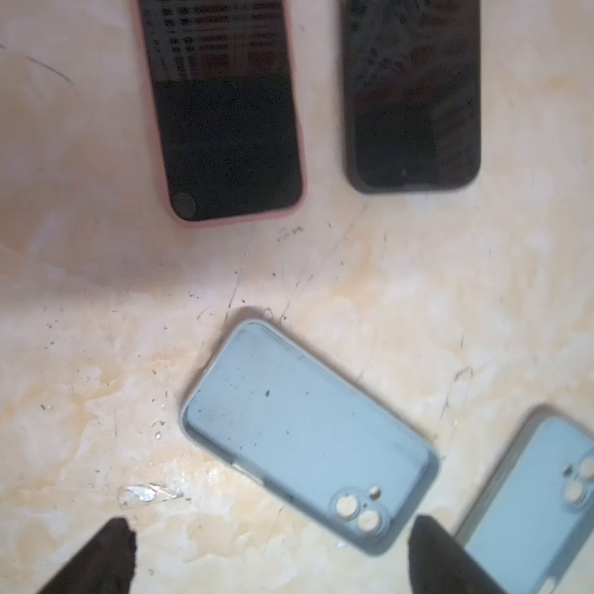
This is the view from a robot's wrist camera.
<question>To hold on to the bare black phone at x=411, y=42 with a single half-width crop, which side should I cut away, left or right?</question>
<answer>Left.</answer>
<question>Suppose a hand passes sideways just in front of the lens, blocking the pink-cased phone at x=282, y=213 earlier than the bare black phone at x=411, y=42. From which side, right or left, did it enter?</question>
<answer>Left.</answer>
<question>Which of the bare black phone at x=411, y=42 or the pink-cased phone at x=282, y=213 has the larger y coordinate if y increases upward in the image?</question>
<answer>The bare black phone.</answer>
